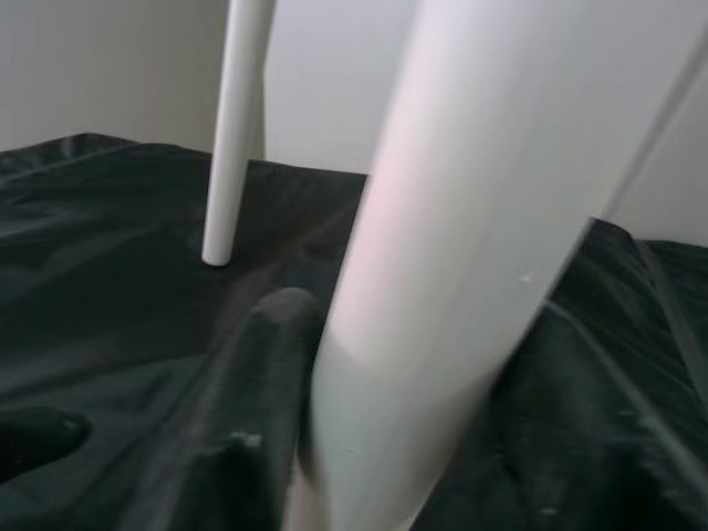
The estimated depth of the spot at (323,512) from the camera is 3.1 inches.
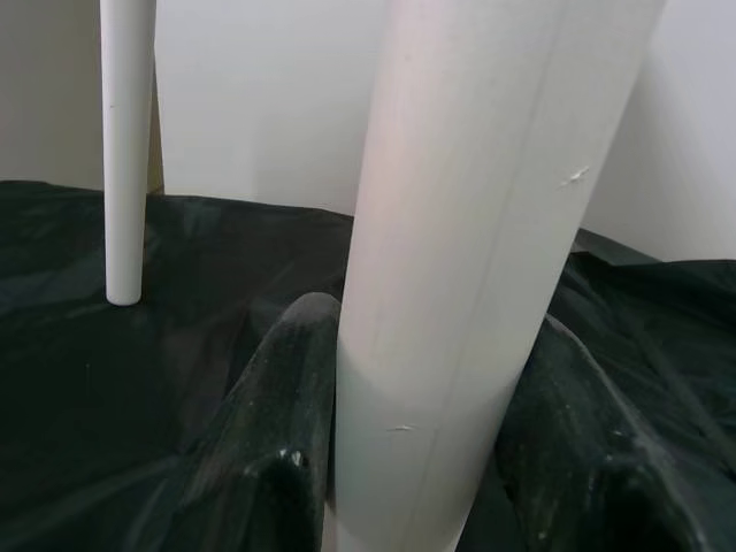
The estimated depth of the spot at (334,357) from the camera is 2.9 inches.
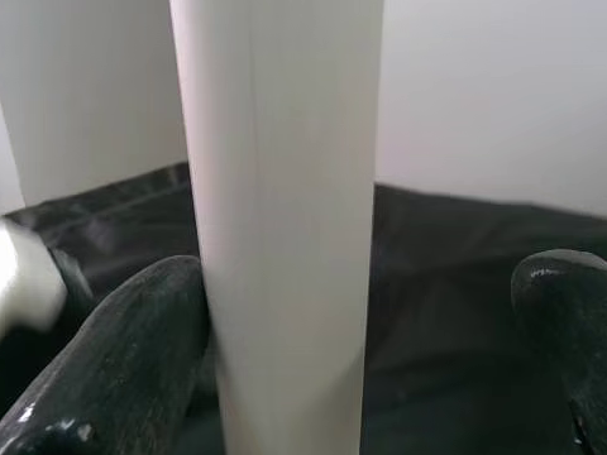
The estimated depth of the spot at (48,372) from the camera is 2.5 inches.
